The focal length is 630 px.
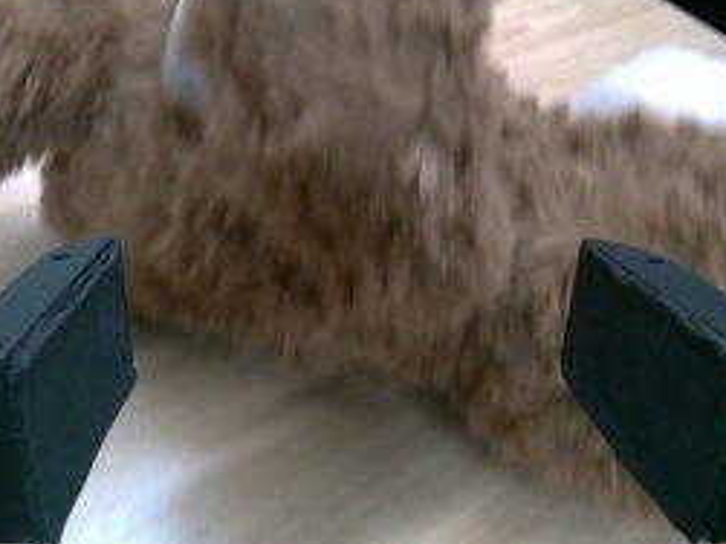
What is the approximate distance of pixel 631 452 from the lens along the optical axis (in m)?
0.095

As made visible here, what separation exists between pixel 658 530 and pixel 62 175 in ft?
0.713

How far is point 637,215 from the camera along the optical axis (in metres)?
0.165

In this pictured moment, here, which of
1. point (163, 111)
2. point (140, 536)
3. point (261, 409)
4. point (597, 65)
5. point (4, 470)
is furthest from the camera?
point (597, 65)

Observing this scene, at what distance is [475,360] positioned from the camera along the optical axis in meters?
0.184

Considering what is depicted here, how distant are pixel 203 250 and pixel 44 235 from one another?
0.357 feet

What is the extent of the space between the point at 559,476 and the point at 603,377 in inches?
4.45

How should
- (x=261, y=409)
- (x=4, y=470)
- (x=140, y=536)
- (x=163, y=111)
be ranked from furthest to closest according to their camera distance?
(x=261, y=409)
(x=140, y=536)
(x=163, y=111)
(x=4, y=470)

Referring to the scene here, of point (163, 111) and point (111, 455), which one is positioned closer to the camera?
point (163, 111)

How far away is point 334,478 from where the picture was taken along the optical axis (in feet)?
0.642

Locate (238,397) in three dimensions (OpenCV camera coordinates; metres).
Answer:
(-0.042, 0.042, 0.205)

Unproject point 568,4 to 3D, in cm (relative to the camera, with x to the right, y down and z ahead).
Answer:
(14.6, -19.2, 46.7)

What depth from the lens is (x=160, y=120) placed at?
0.147 metres

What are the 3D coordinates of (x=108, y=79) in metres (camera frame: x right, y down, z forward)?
(-0.064, -0.049, 0.154)

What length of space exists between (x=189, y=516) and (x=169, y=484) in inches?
0.46

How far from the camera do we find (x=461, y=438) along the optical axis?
216 millimetres

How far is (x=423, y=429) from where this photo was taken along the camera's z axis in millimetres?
215

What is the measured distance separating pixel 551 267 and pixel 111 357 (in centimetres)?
11.1

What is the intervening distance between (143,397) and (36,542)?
12.9cm

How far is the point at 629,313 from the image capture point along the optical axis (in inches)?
3.78

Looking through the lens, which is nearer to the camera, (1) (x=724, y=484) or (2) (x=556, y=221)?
(1) (x=724, y=484)

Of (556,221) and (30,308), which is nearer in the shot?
(30,308)

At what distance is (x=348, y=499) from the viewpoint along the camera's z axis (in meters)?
0.192
